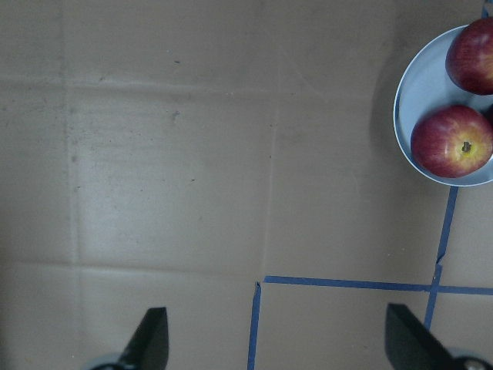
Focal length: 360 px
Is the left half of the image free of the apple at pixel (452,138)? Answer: Yes.
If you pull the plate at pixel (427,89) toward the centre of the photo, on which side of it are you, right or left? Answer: Left.
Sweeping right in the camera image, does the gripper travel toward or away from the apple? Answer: Toward.
